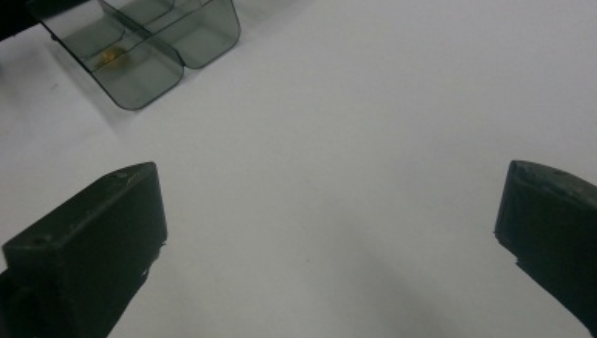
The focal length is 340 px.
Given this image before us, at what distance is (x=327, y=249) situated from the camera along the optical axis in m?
0.171

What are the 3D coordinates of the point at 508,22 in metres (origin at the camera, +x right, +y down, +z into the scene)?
(0.159, -0.111, 0.251)

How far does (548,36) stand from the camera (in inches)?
9.18

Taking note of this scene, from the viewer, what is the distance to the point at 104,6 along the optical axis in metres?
0.380

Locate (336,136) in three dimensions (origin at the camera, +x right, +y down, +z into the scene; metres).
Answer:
(0.024, -0.021, 0.215)

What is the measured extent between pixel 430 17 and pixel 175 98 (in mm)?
217

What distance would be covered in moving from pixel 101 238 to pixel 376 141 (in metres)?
0.168

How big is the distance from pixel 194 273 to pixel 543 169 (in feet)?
0.525

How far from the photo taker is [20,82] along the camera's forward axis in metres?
0.334

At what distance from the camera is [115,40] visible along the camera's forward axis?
0.342m

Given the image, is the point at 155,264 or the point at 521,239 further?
the point at 155,264

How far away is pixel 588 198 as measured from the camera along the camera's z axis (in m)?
0.064

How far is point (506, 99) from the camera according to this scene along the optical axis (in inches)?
8.16

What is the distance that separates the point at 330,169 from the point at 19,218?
0.207 m

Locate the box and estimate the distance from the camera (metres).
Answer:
(144, 42), 0.245 metres

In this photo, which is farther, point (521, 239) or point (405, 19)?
point (405, 19)

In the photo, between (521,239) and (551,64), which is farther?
(551,64)

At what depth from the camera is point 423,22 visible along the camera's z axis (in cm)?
27.1
